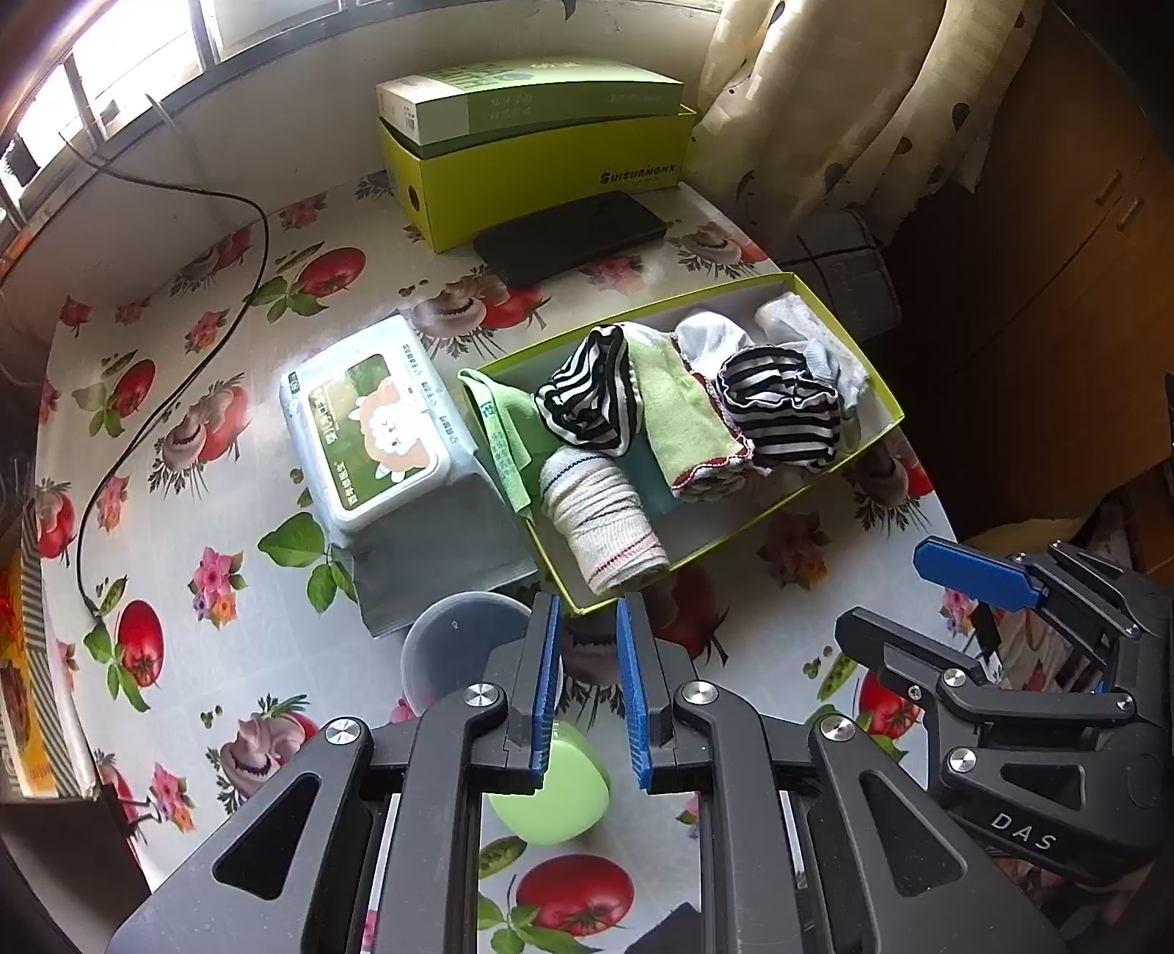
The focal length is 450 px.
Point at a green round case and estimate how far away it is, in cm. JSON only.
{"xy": [558, 792], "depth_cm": 16.1}
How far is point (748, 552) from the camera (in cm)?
26.8
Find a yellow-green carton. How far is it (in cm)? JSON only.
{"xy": [543, 176], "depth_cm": 31.9}
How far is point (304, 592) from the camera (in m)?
0.23
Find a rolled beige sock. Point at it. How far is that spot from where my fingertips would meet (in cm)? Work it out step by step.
Where the fingertips would meet: at (583, 610), depth ≈ 13.1 cm
Rolled beige sock: at (602, 521), depth ≈ 22.0 cm
Forward = object depth − fingertip depth = 22.0 − 13.1 = 8.9 cm
Right of the fingertips ≈ 0.9 cm
Down from the fingertips ≈ -2.1 cm
Straight-line distance = √(forward² + right² + down²) = √(8.9² + 0.9² + (-2.1)²) = 9.2 cm
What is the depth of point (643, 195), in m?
0.39
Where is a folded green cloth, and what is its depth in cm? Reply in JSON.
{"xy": [686, 418], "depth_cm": 21.7}
